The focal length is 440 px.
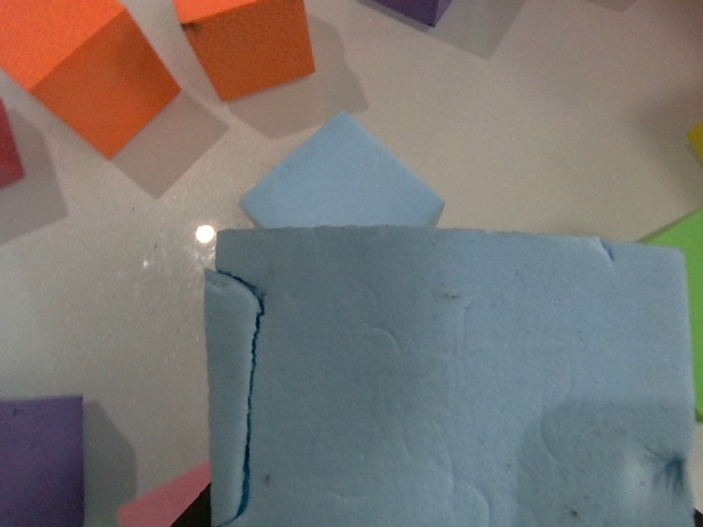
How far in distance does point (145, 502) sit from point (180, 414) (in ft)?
0.232

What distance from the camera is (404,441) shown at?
0.056 m

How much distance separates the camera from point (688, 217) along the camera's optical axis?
0.170 meters

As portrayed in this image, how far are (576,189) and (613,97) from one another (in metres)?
0.065

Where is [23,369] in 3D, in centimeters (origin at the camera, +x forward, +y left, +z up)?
(22.8, 17.2, -5.2)

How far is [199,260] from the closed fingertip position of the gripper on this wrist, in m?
0.168

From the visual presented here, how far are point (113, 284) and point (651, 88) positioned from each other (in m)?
0.327

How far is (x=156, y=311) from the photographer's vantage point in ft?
0.765

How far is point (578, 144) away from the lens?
9.73 inches

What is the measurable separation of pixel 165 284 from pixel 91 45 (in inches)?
4.68

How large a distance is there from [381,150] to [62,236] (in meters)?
0.191

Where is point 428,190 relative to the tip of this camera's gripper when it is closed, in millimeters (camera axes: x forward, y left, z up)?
(72, -22, 53)

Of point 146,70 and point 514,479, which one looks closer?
point 514,479

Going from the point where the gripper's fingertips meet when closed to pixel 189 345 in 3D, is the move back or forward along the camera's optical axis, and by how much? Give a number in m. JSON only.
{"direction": "forward", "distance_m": 0.126}

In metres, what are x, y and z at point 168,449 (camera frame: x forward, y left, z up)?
(0.214, 0.090, -0.088)

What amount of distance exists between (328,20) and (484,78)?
104 millimetres

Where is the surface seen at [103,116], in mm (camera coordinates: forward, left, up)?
(230, 131, 81)

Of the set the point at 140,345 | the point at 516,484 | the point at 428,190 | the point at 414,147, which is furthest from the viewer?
the point at 414,147

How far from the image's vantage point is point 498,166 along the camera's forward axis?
9.68 inches

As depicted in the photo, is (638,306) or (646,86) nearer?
(638,306)

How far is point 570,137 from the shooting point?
0.248 m

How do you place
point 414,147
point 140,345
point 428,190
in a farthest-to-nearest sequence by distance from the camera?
point 414,147, point 140,345, point 428,190

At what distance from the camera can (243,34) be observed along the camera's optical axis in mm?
214

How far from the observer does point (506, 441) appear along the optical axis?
5.7cm

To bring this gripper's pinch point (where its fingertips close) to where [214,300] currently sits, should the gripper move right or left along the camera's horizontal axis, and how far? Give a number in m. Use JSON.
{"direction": "left", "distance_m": 0.027}

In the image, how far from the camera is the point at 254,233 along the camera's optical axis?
61mm

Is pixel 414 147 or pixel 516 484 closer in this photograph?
pixel 516 484
